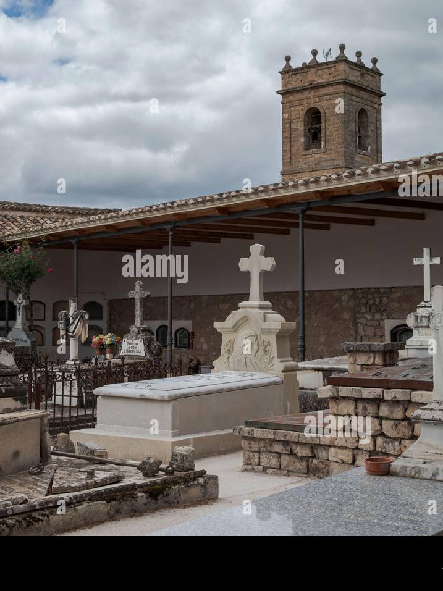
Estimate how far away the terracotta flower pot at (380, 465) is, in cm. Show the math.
Edges: (363, 460), (394, 460)
Physical span ≈ 19.5 cm
Apparent span = 394 − 363 = 31 px
Focal length ≈ 750 px
Distance from the camera = focal length × physical span ÷ apparent span = 750 × 19.5 ÷ 31 = 471.8 cm
